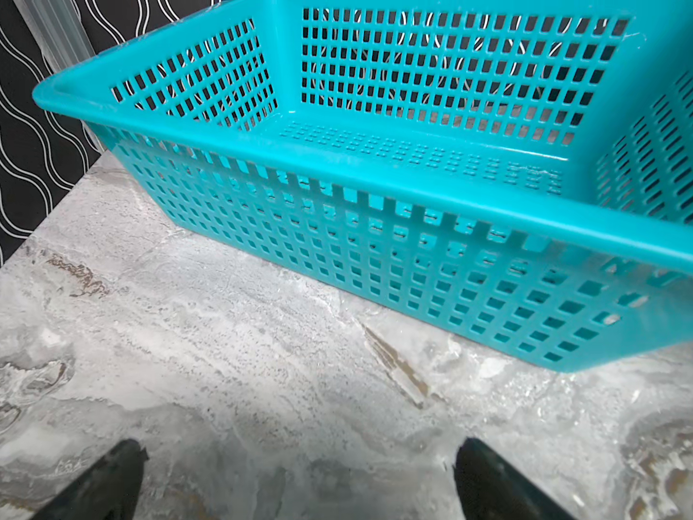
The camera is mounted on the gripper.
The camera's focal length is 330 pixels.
How far left or right should I steer the arm to line up with the teal basket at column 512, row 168?
Right by 18 cm.

vertical gripper-frame offset to the teal basket?
Up by 4 cm.

How much more must the gripper move forward for its fingers to be level with the teal basket?
22 cm.

